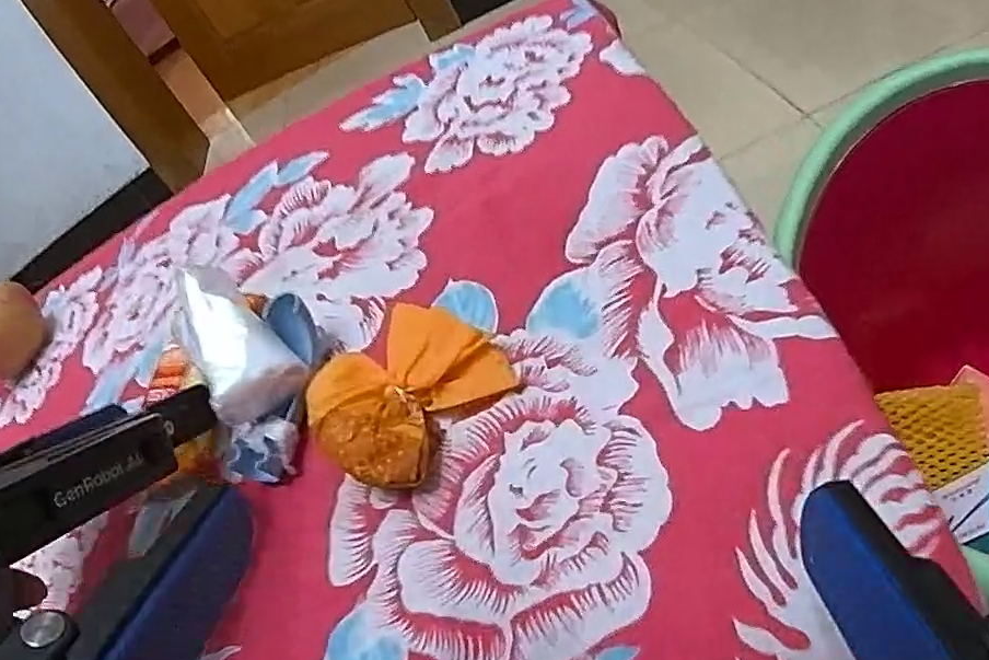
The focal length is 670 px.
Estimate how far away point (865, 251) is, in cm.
29.8
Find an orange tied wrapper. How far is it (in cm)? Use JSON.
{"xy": [371, 413], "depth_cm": 20.7}
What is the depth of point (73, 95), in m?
1.504
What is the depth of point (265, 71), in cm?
203.6
